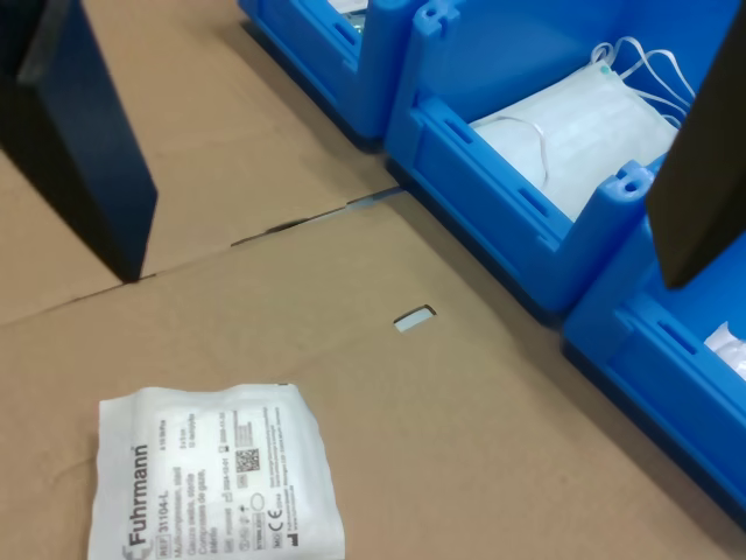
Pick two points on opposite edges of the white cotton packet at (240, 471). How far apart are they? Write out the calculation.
True span ≈ 8.3 cm
Edge pixels: (97, 471), (330, 471)
Span in the image = 330 - 97 = 233 px
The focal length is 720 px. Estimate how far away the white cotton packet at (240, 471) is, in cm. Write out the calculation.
Depth = focal length · true span / span in the image = 720 · 8.3 / 233 = 25.6 cm
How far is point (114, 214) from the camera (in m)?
0.105
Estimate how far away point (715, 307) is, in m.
0.431
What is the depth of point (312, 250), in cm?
38.6
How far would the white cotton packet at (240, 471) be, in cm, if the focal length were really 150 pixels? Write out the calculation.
Depth = focal length · true span / span in the image = 150 · 8.3 / 233 = 5.3 cm
